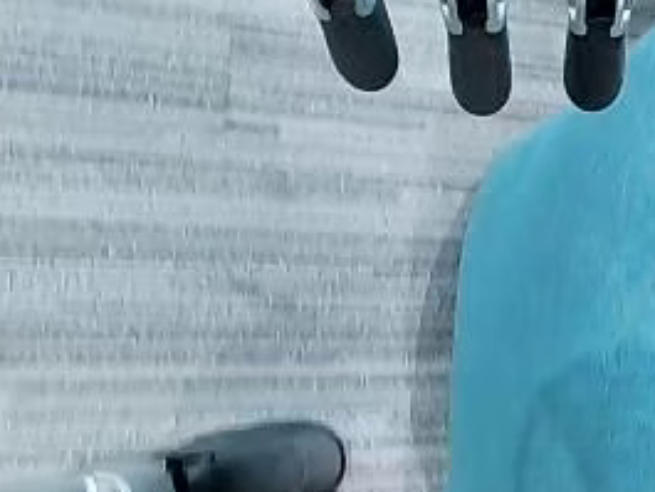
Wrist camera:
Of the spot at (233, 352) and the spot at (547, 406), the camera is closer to the spot at (547, 406).
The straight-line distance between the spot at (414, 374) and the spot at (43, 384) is 243 mm.
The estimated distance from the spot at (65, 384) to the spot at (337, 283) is 188 mm.
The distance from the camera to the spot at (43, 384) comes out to 570 mm.
